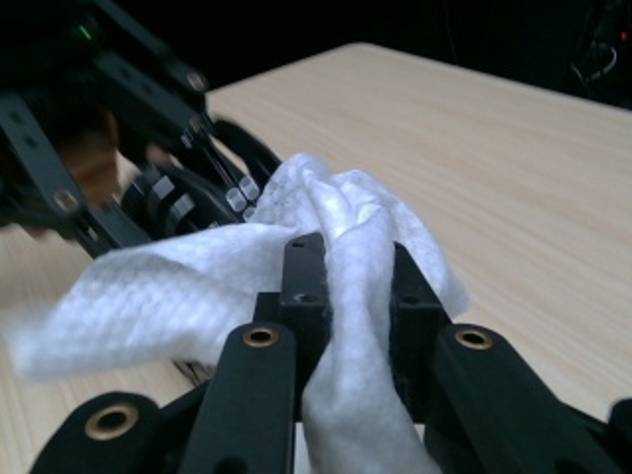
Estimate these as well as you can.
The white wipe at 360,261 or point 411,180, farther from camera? Point 411,180.
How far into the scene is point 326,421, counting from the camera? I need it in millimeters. 67 mm.
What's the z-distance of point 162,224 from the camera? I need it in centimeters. 14.2 cm.
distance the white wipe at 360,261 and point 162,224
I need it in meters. 0.082 m.
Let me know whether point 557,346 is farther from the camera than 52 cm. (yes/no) No.
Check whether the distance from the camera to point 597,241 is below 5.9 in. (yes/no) No.
